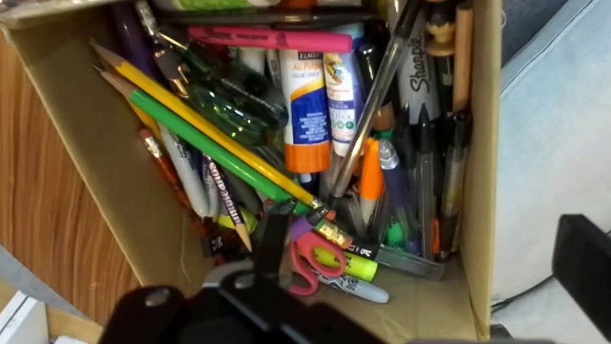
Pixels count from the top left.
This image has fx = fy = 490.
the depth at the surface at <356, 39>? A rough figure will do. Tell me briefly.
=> About 25 cm from the camera.
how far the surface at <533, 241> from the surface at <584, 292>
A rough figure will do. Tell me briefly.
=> Approximately 65 cm.
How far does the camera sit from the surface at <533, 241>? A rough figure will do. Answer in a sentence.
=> The depth is 73 cm.
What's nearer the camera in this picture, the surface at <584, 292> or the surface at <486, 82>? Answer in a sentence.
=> The surface at <584, 292> sits closer.
